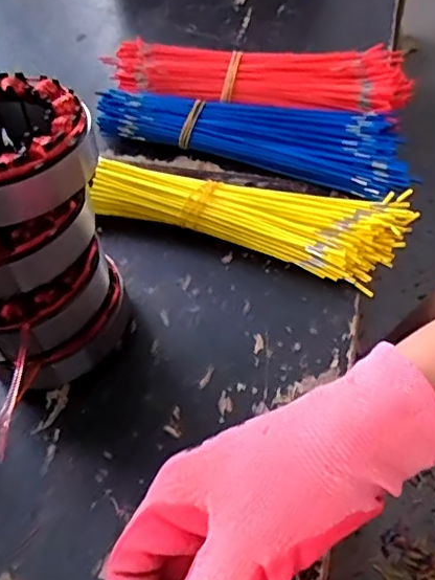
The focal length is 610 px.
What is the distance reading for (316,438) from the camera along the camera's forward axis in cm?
22.5

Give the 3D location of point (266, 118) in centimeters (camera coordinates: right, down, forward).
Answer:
(3.8, -13.5, 46.5)

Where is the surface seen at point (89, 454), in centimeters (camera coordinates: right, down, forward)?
(-6.6, 8.5, 34.6)

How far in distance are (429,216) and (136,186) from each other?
0.856 metres

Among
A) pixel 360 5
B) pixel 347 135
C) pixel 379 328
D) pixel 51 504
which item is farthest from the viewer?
pixel 379 328

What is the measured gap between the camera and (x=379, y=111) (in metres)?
0.465

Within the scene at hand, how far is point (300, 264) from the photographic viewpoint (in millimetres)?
393

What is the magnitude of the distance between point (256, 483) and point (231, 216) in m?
0.215

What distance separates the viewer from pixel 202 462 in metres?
0.243

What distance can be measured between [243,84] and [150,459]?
30.7cm

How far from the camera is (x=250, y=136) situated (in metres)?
0.460

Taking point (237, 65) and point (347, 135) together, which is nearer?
point (347, 135)

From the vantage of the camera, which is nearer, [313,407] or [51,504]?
[313,407]

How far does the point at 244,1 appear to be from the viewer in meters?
0.632

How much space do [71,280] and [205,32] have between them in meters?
0.376

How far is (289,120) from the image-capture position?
46.5 cm

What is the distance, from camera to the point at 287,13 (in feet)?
1.996

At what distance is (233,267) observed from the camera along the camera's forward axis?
0.409 metres

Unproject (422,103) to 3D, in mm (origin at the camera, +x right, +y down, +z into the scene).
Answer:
(469, -425, 1312)

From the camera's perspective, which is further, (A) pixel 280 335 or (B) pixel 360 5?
(B) pixel 360 5

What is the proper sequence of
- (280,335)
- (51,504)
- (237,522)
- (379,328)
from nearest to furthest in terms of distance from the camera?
(237,522) < (51,504) < (280,335) < (379,328)

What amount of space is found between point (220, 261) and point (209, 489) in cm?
20.0

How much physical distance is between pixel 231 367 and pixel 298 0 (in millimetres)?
449
